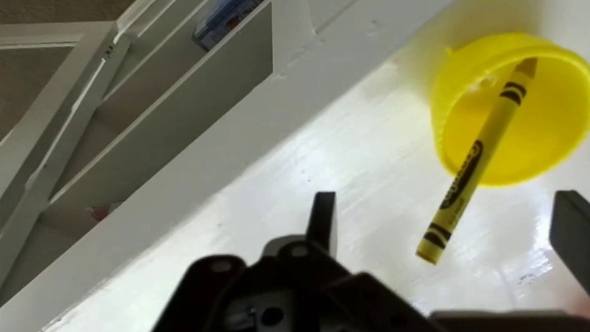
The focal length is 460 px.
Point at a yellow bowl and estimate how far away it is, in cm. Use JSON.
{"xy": [552, 122], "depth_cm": 17.3}
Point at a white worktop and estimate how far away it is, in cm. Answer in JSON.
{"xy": [359, 160], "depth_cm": 20.3}
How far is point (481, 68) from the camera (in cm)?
14.6
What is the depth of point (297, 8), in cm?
34.0
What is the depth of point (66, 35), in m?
1.09
